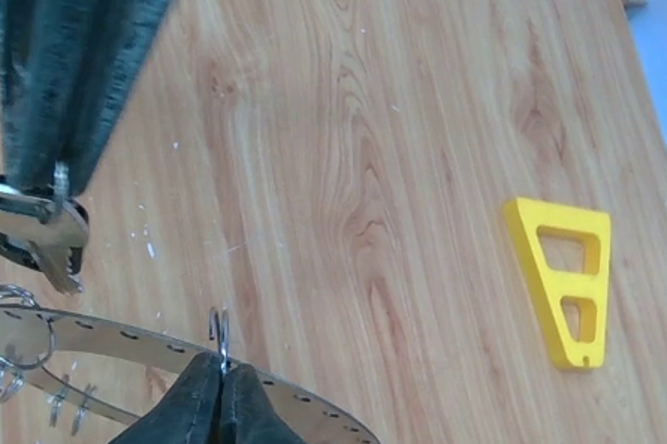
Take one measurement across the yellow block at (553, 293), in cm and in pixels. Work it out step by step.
Real span ≈ 11.7 cm
Endpoints: (551, 358), (558, 204)
Span in pixels = sqrt((558 - 551)^2 + (358 - 204)^2) = 154 px
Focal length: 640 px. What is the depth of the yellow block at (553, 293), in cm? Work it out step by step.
Depth = focal length * real span / span in pixels = 640 * 11.7 / 154 = 48.6 cm
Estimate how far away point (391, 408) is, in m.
0.41
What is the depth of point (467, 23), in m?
0.52
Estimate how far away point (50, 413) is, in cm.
33.0
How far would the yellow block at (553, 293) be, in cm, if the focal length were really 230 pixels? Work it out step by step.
Depth = focal length * real span / span in pixels = 230 * 11.7 / 154 = 17.5 cm
